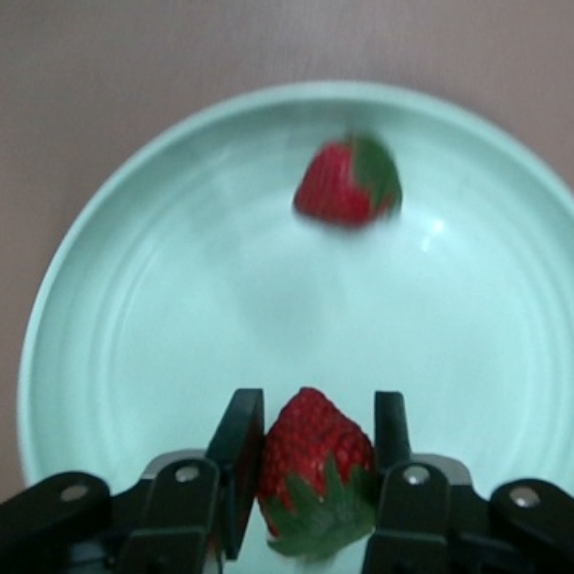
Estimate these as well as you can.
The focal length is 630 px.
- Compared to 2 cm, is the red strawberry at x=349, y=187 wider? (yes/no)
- Yes.
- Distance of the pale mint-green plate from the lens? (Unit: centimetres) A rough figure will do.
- That's 22 cm.
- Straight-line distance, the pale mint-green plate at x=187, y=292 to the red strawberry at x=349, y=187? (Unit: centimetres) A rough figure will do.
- My estimate is 7 cm.
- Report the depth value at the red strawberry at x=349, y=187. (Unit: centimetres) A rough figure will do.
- The red strawberry at x=349, y=187 sits about 20 cm away.
